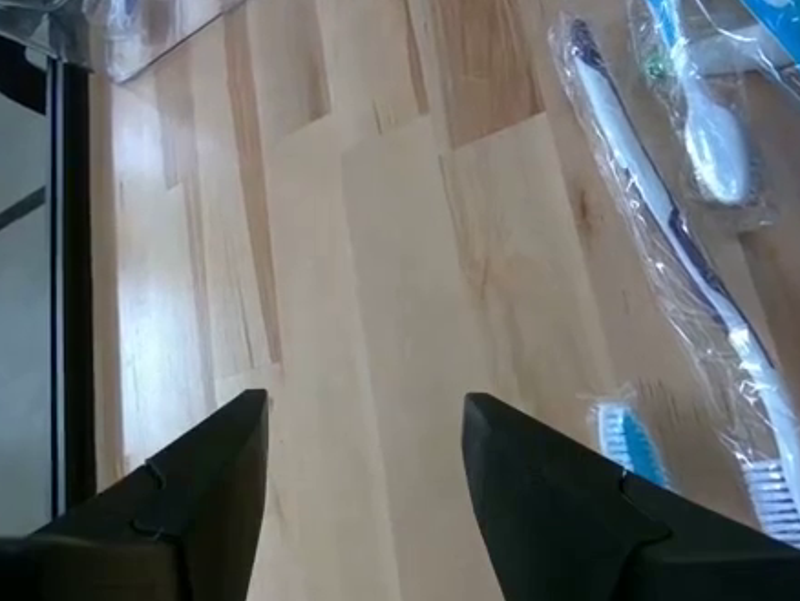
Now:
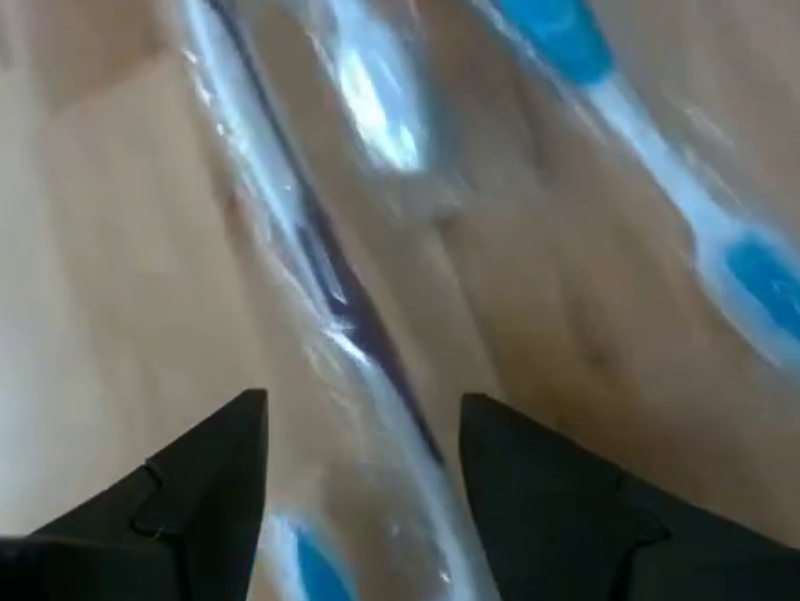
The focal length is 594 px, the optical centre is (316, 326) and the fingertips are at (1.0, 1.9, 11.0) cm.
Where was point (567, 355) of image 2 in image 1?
out of view
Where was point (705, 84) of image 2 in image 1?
out of view
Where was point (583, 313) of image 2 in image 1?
out of view
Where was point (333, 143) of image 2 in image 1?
[674, 178]
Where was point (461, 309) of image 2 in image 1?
[752, 293]
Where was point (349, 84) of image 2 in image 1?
[693, 143]
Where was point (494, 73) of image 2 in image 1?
out of view
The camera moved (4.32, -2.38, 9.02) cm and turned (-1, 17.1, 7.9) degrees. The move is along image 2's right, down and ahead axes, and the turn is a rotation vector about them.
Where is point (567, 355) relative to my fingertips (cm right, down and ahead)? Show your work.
Match in image 1: out of view, so can't triangulate
Depth by eye ≈ 11.3 cm
Right of the camera = (x - centre x) · depth / focal length = (567 - 316) · 11.3 / 594 = 4.8 cm
Down from the camera = (y - centre y) · depth / focal length = (355 - 326) · 11.3 / 594 = 0.6 cm
From the fingertips = (right, down, depth) - fingertips = (4.8, 0.6, 11.3) - (1.0, 1.9, 11.0) = (3.8, -1.3, 0.3) cm
Between the fingers? maybe
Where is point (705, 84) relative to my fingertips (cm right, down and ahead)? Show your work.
Match in image 1: out of view, so can't triangulate
Depth by eye ≈ 11.0 cm
Right of the camera = (x - centre x) · depth / focal length = (705 - 316) · 11.0 / 594 = 7.2 cm
Down from the camera = (y - centre y) · depth / focal length = (84 - 326) · 11.0 / 594 = -4.5 cm
From the fingertips = (right, down, depth) - fingertips = (7.2, -4.5, 11.0) - (1.0, 1.9, 11.0) = (6.2, -6.4, 0.0) cm
Between the fingers? no
